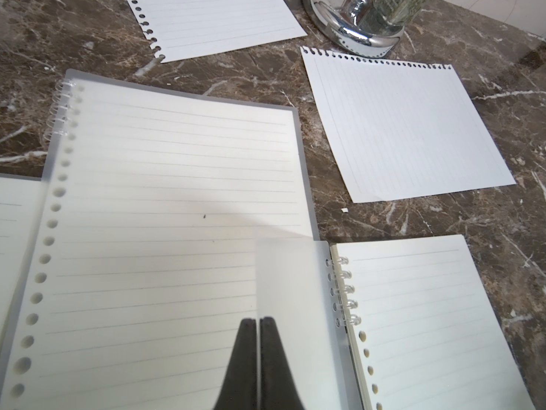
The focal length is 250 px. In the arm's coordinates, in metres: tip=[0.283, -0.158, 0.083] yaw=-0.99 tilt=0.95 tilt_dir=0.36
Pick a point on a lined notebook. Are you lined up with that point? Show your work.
Lined notebook: pixel (177, 174)
Spot straight below the gripper: (222, 326)
Error right in the image ≈ -0.039 m
Error up in the image ≈ 0.093 m
Image right, in the arm's axes = (cos(yaw), sin(yaw)) = (cos(-0.99), sin(-0.99)) = (0.549, -0.836)
Image up, in the arm's axes = (-sin(yaw), cos(yaw)) = (0.836, 0.549)
Move = error right × image right + error up × image up = -0.039 × (0.549, -0.836) + 0.093 × (0.836, 0.549) = (0.056, 0.084) m
New position = tip + move = (0.283, -0.158) + (0.056, 0.084) = (0.339, -0.074) m
Length of the move = √(0.056² + 0.084²) = 0.101 m
Lined up (within 0.02 m)? 0.101 ≥ 0.02, so no
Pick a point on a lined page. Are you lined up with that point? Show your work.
Lined page: pixel (212, 10)
Spot straight below the gripper: (222, 326)
Error right in the image ≈ -0.027 m
Error up in the image ≈ 0.281 m
Image right, in the arm's axes = (cos(yaw), sin(yaw)) = (cos(-0.99), sin(-0.99)) = (0.549, -0.836)
Image up, in the arm's axes = (-sin(yaw), cos(yaw)) = (0.836, 0.549)
Move = error right × image right + error up × image up = -0.027 × (0.549, -0.836) + 0.281 × (0.836, 0.549) = (0.220, 0.177) m
New position = tip + move = (0.283, -0.158) + (0.220, 0.177) = (0.503, 0.019) m
Length of the move = √(0.220² + 0.177²) = 0.282 m
Lined up (within 0.02 m)? 0.282 ≥ 0.02, so no
